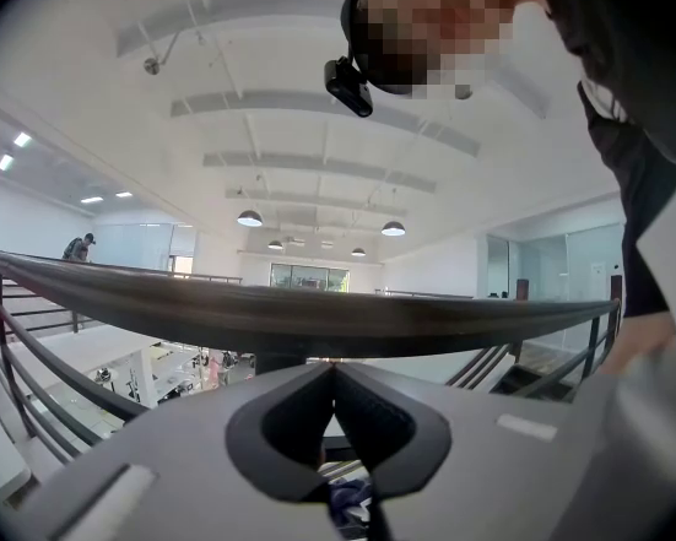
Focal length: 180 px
(1) In this picture, how far from the camera is the spot at pixel x=409, y=257? Reply in plain English.
Solution: The spot at pixel x=409, y=257 has a depth from the camera of 5.13 m.
(2) Estimate the camera's range to the spot at pixel x=481, y=288. Reply in plain English.
Solution: The scene depth at the spot at pixel x=481, y=288 is 2.86 m.
(3) What is the distance between the camera and the spot at pixel x=449, y=155? Reply in plain English.
Solution: Relative to the camera, the spot at pixel x=449, y=155 sits at a depth of 2.81 m.
